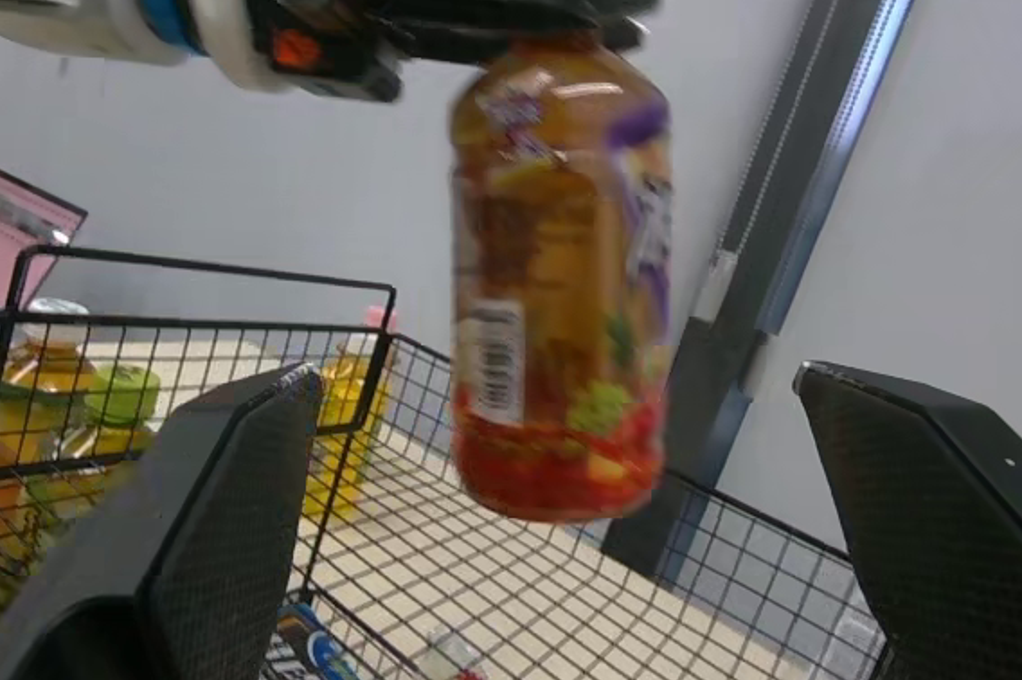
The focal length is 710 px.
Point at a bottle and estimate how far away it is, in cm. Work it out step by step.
Position in the image: (562, 180)
Opposite edges: (560, 38), (563, 520)
Size in the image = sqrt((563 - 560)**2 + (520 - 38)**2) = 482 px
Physical size ~ 11.1 cm
Depth = focal length * physical size / size in the image = 710 * 11.1 / 482 = 16.4 cm
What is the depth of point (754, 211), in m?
0.692
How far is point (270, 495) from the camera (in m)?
0.081
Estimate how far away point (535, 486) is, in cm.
16.2
